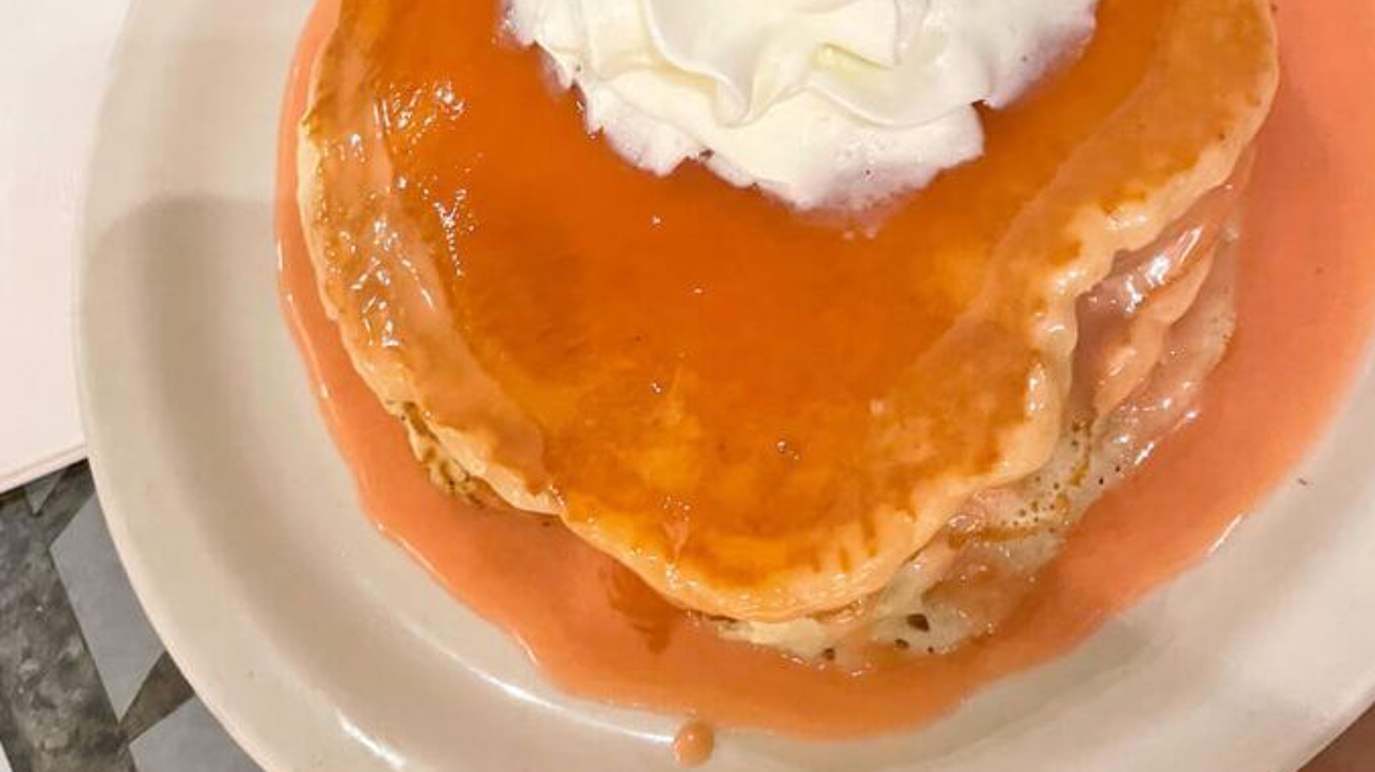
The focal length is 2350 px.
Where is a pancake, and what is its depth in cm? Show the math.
Pixel: (715, 285)
Edge pixels: (299, 183), (1231, 242)
Span in the image = √((1231 − 299)² + (242 − 183)²) = 934 px
Real span ≈ 14.9 cm
Depth = focal length × real span / span in the image = 2350 × 14.9 / 934 = 37.5 cm
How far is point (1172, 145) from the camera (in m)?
0.370
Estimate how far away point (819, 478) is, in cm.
35.6
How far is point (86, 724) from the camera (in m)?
0.441
